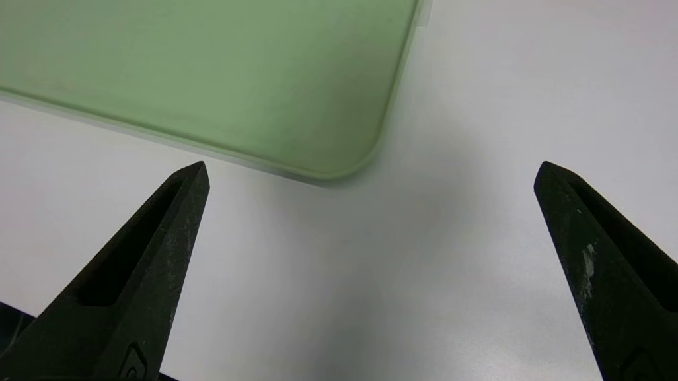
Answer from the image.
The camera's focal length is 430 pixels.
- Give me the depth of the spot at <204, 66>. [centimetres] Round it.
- Approximately 29 centimeters.
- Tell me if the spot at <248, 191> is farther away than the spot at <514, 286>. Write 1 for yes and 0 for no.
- 1
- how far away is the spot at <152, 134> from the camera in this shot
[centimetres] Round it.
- Approximately 29 centimeters.
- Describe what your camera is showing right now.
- A light green, tray-like object with a rounded corner rests on a plain white surface, with two black gripper fingers reaching in from the left and right.
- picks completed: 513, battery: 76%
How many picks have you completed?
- 513 picks
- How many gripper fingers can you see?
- I can see two gripper fingers.
